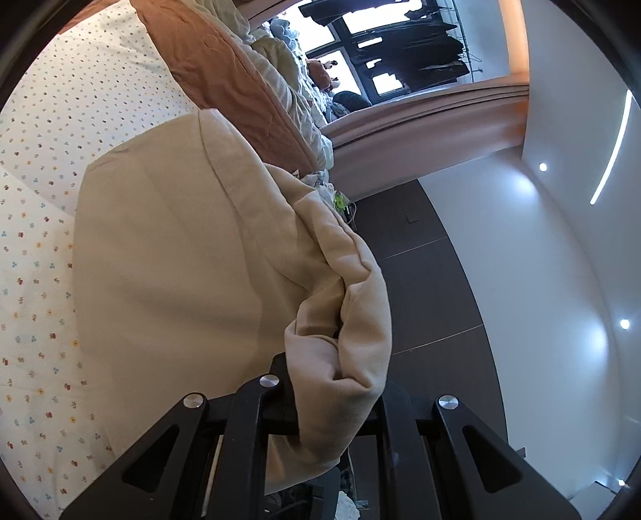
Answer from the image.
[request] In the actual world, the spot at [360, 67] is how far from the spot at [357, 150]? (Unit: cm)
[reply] Looks like 95.2 cm.
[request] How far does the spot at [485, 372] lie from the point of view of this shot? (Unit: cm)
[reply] I'd estimate 114.8 cm.
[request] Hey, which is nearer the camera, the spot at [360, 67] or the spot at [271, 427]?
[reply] That would be the spot at [271, 427].
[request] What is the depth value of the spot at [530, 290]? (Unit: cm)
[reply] Its depth is about 119.6 cm.
